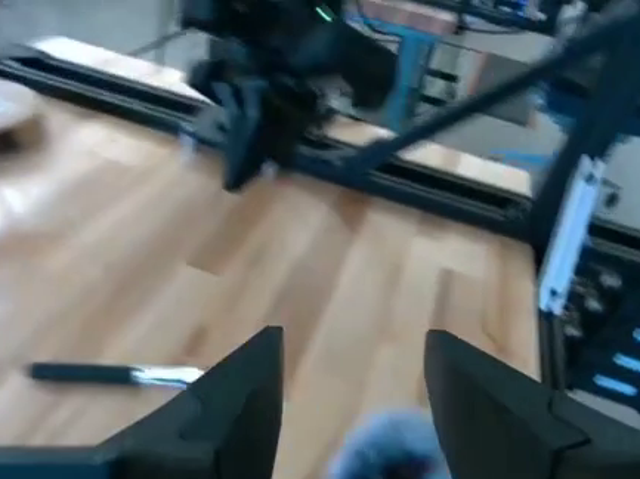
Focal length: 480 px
**Question:** Operator check: the dark brush handle seen at 95,374 left or right of TCP?
**Answer:** Left

**Question:** would 3.7 in of forward travel leave the gripper short of the dark brush handle seen at 95,374
**Answer:** Yep

**Question:** how much up/down does the arm need to go, in the gripper's own frame, to face the dark brush handle seen at 95,374 straight on
**Answer:** Down by 4.7 in

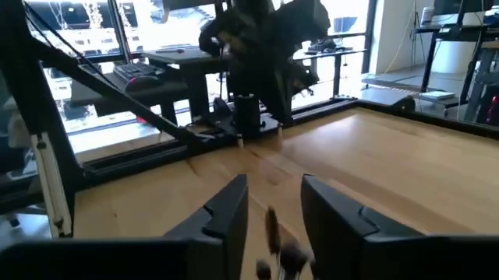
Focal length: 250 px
**Question:** would 2.9 in of forward travel leave the gripper short of the makeup brush seen at 262,267
**Answer:** Yep

**Question:** how much up/down does the arm need to go, in the gripper's own frame, to face the makeup brush seen at 262,267 straight on
**Answer:** Down by 6.2 in

